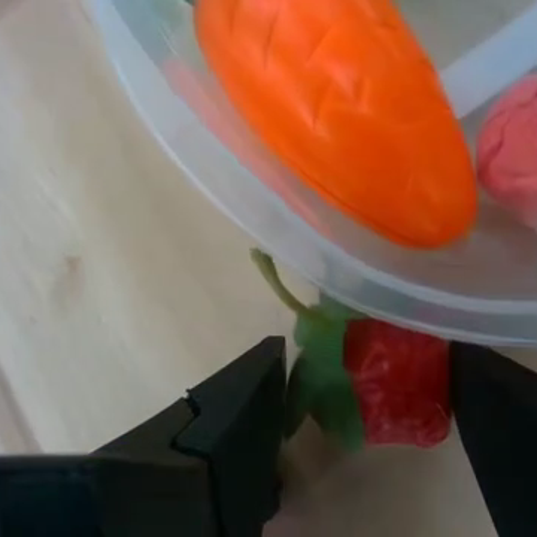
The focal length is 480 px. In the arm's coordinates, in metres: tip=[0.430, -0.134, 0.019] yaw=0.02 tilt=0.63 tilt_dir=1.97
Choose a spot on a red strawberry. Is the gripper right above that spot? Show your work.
Red strawberry: at (396, 379)
Where the gripper would land: (369, 356)
Error right in the image ≈ 0.007 m
Error up in the image ≈ -0.005 m
Image right, in the arm's axes = (cos(yaw), sin(yaw)) = (cos(0.02), sin(0.02)) = (1.000, 0.020)
Image up, in the arm's axes = (-sin(yaw), cos(yaw)) = (-0.020, 1.000)
Move = error right × image right + error up × image up = 0.007 × (1.000, 0.020) + (-0.005) × (-0.020, 1.000) = (0.007, -0.005) m
New position = tip + move = (0.430, -0.134) + (0.007, -0.005) = (0.437, -0.139) m
Length of the move = √(0.007² + (-0.005)²) = 0.009 m
Lined up (within 0.02 m)? 0.009 < 0.02, so yes
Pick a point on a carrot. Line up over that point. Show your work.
Carrot: at (343, 111)
Where the gripper would land: (369, 356)
Error right in the image ≈ 0.004 m
Error up in the image ≈ 0.038 m
Image right, in the arm's axes = (cos(yaw), sin(yaw)) = (cos(0.02), sin(0.02)) = (1.000, 0.020)
Image up, in the arm's axes = (-sin(yaw), cos(yaw)) = (-0.020, 1.000)
Move = error right × image right + error up × image up = 0.004 × (1.000, 0.020) + 0.038 × (-0.020, 1.000) = (0.003, 0.038) m
New position = tip + move = (0.430, -0.134) + (0.003, 0.038) = (0.433, -0.096) m
Length of the move = √(0.003² + 0.038²) = 0.038 m
Already lined up (within 0.02 m)? 0.038 ≥ 0.02, so no
